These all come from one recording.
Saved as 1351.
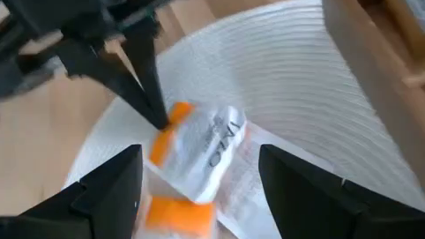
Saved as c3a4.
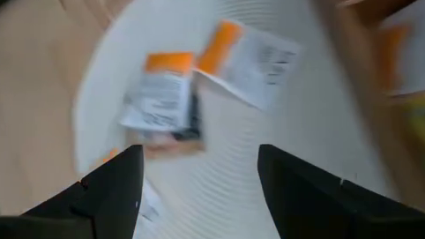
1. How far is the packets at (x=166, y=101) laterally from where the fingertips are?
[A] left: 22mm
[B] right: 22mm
A
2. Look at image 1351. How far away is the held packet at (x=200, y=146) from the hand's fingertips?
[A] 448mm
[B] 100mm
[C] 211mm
B
